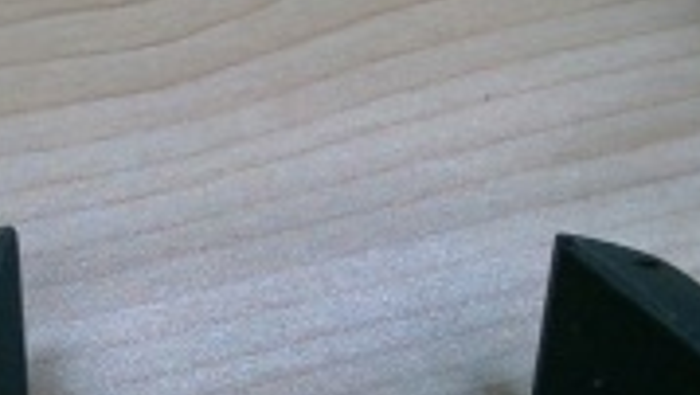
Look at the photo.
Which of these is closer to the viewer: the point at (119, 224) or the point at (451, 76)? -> the point at (119, 224)
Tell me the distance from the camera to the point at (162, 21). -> 14.0 cm
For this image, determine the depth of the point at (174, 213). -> 12.2 cm
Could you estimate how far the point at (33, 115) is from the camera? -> 12.6 cm
